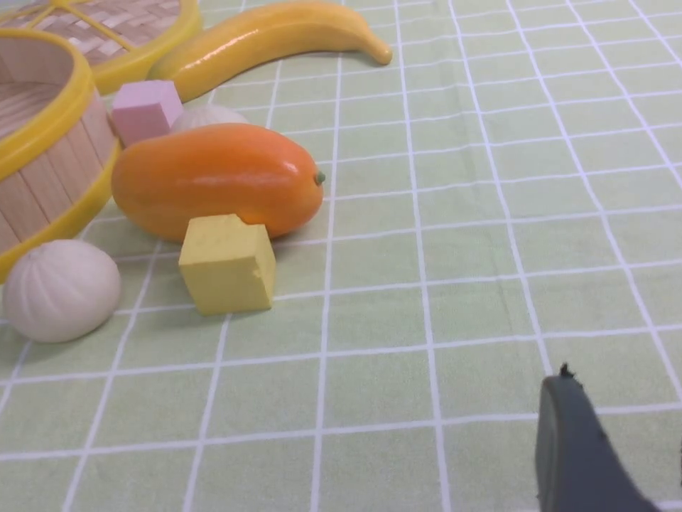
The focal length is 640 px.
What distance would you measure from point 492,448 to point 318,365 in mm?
83

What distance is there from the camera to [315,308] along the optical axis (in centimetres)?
30.7

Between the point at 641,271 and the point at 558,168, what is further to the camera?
the point at 558,168

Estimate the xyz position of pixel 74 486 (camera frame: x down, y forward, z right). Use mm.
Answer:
(89, 256, -103)

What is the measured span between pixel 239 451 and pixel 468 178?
0.20m

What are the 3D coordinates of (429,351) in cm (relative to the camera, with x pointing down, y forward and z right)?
(4.2, 27.7, 3.8)

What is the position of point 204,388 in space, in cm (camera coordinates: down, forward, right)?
(5.7, 28.2, -5.9)

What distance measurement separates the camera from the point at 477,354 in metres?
0.27

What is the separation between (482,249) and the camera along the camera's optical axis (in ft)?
1.05

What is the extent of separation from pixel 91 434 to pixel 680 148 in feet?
1.10

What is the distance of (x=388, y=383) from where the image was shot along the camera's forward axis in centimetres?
26.8

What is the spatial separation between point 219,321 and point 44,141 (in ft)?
0.46

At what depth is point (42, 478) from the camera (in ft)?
0.86

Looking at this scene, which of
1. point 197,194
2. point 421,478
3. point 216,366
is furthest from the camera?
point 197,194

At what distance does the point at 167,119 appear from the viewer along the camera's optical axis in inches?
16.40

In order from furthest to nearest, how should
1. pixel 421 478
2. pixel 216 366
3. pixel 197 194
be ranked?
pixel 197 194, pixel 216 366, pixel 421 478

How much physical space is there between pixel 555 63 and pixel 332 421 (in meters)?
0.32

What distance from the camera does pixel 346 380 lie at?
0.27 meters

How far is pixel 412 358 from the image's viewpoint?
10.87 inches

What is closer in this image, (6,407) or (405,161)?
(6,407)

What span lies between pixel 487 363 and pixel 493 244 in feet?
0.25

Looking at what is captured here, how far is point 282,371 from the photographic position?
11.10 inches

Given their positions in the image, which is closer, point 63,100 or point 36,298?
point 36,298
